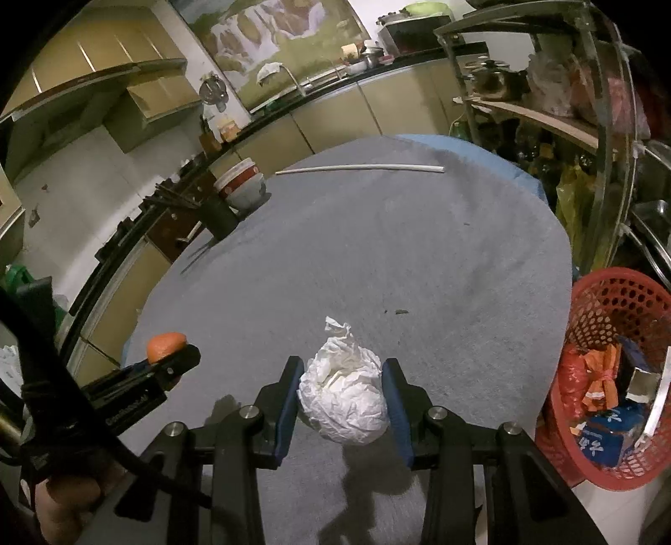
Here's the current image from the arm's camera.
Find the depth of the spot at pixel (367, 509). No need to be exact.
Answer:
0.12 meters or so.
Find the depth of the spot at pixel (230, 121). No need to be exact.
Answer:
1.57 meters or so.
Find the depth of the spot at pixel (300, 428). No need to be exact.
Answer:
0.18 meters or so.
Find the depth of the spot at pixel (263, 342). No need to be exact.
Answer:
0.27 meters or so.
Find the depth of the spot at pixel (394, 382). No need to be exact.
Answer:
0.09 meters or so.
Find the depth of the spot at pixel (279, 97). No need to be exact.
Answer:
1.50 meters or so.
